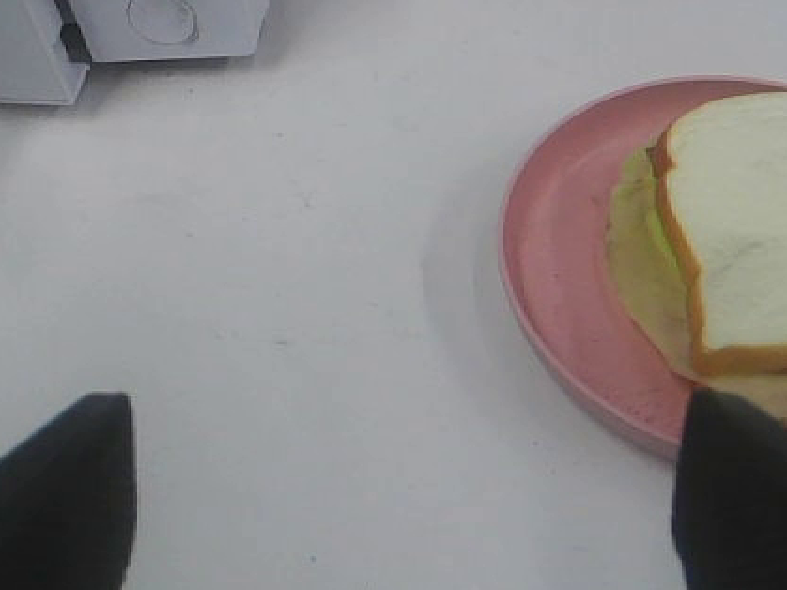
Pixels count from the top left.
Tell me whether the round button located at <158, 15> is left or right of the end effector. Tell me briefly.
Answer: Left, that's it.
Work out how far left or right the plate located at <571, 316> is from the claw. Tell me briefly.
Answer: Approximately 0.078 meters right.
how far in front of the tool tip is the plate located at <571, 316>, along the approach
Tell me briefly.
Answer: Roughly 0.266 meters ahead of the tips.
How far off is the round button located at <158, 15> from whoever took this picture? Tell me briefly.
Answer: About 0.497 meters.
